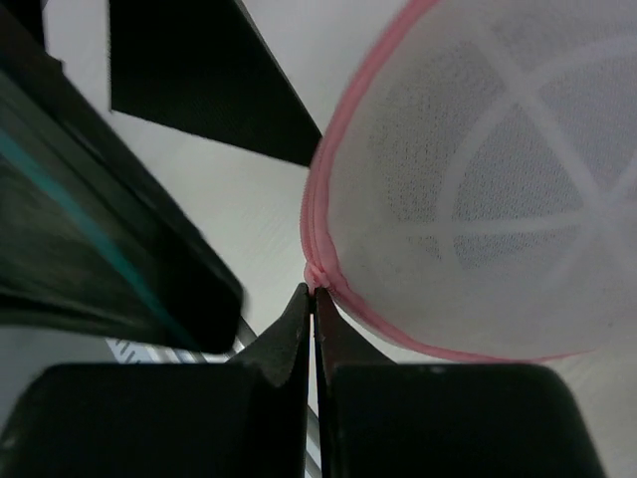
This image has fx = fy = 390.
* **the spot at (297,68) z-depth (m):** 0.32
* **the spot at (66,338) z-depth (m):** 0.43
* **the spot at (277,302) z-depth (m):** 0.31
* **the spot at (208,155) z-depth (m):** 0.35
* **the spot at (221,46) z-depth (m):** 0.12
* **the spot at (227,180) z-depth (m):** 0.34
